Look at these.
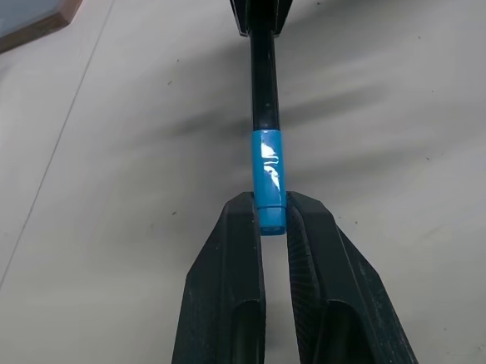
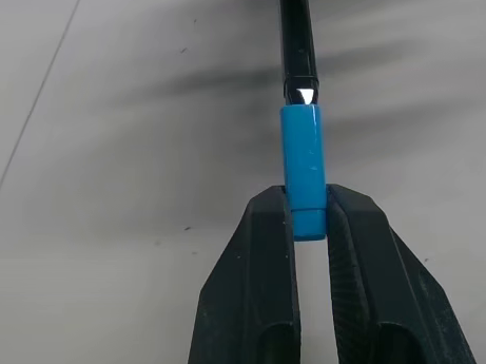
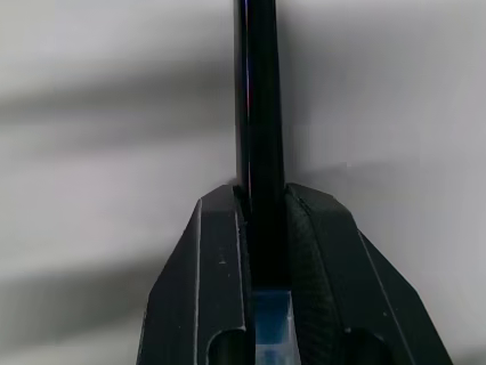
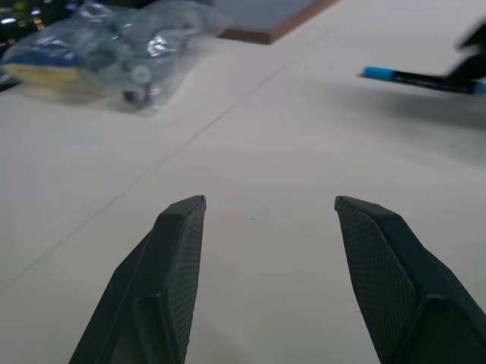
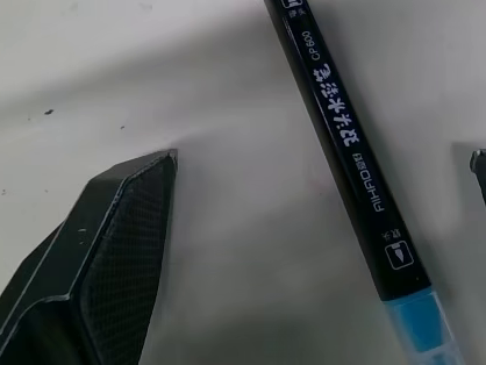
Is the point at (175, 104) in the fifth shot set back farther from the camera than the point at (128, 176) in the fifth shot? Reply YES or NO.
YES
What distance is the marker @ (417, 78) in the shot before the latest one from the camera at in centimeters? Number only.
32.8
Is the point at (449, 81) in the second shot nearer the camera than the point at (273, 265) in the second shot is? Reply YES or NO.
NO
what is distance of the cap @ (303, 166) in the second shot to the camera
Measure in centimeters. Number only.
10.0
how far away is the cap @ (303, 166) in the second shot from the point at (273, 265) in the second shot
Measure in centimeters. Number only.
3.6
